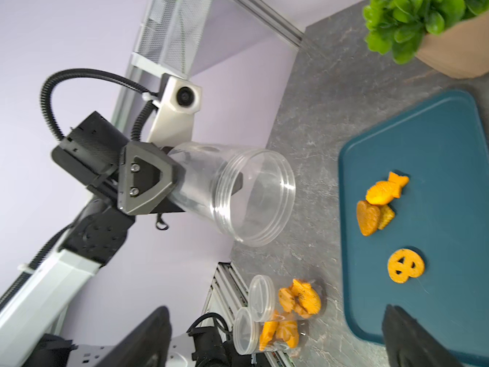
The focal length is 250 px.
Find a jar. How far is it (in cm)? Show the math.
Location: (283, 297)
Opposite edges: (248, 298), (323, 296)
Size in the image = √((323 − 248)² + (298 − 296)²) = 75 px
True size ≈ 12.9 cm
Distance from the camera = focal length × true size ÷ size in the image = 250 × 12.9 ÷ 75 = 43.0 cm
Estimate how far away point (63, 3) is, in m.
0.512
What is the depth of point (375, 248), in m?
0.377
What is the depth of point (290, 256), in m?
0.537
